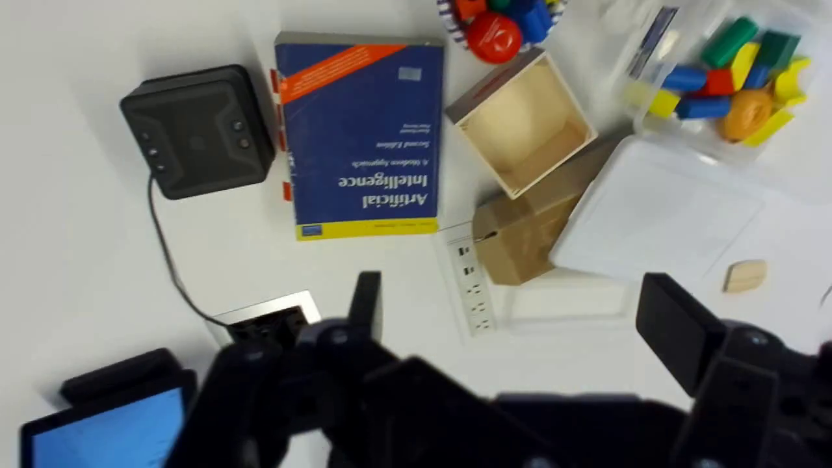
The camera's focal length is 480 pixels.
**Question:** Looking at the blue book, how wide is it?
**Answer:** 18.5 centimeters.

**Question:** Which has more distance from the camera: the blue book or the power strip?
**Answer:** The power strip.

